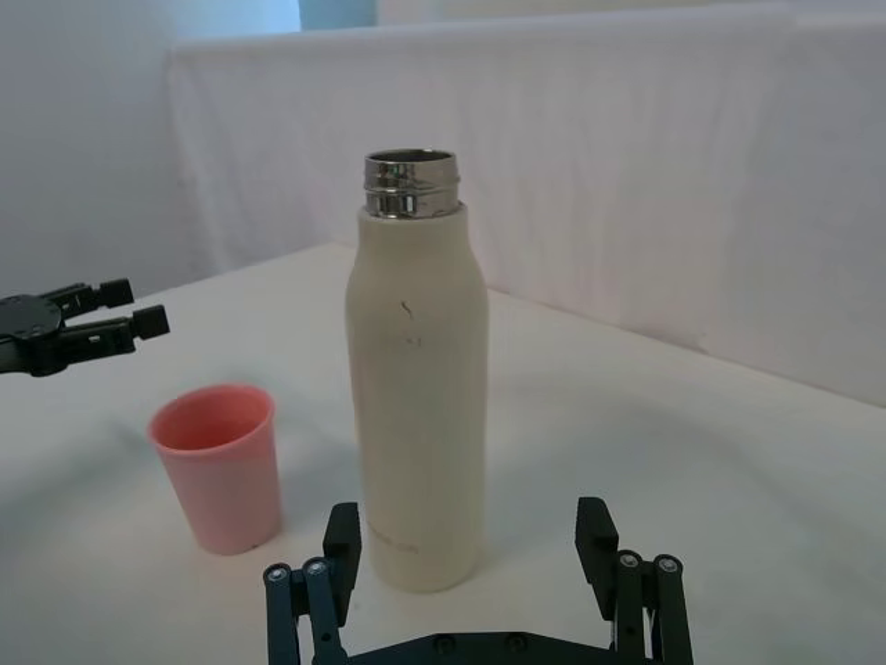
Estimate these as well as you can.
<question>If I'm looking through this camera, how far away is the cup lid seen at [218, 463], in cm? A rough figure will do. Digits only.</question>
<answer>28</answer>
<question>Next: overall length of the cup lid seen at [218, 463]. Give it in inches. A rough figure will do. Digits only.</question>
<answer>4</answer>
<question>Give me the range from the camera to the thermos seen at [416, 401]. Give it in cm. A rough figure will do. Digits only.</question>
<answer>24</answer>
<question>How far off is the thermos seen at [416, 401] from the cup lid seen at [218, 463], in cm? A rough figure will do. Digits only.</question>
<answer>12</answer>
